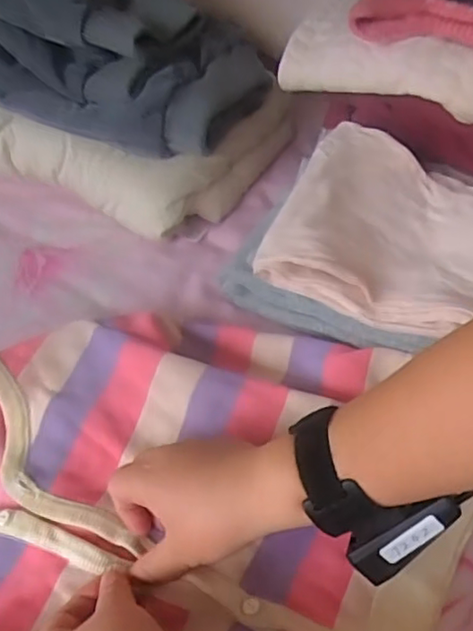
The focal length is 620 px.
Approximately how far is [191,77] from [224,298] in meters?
0.193

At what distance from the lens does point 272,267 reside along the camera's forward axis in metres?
0.451

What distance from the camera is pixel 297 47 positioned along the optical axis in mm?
539

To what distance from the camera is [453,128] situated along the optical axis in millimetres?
524

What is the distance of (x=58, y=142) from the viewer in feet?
1.899

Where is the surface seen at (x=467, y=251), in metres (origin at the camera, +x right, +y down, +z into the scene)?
(0.182, -0.050, 0.470)

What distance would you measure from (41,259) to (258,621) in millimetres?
380

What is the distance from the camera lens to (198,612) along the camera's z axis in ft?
1.193

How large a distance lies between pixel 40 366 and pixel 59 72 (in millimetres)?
264

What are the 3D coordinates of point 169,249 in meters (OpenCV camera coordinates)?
(-0.057, -0.058, 0.575)

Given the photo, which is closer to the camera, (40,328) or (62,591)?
(62,591)

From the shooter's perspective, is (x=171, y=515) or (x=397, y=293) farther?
(x=397, y=293)

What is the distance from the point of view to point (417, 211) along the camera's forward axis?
494 mm

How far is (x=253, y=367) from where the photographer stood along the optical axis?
18.60 inches

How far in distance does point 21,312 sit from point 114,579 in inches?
10.20

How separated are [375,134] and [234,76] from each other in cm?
13.6

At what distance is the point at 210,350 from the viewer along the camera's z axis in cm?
49.2

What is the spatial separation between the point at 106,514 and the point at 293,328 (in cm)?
20.5

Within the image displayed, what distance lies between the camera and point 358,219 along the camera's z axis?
480 millimetres

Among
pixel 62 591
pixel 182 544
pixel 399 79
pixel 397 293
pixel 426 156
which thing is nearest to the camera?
pixel 182 544

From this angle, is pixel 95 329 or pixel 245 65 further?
pixel 245 65

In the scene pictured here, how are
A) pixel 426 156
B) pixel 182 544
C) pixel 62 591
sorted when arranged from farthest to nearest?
pixel 426 156 > pixel 62 591 > pixel 182 544

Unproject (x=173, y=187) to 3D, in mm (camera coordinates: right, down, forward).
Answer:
(-50, -106, 542)
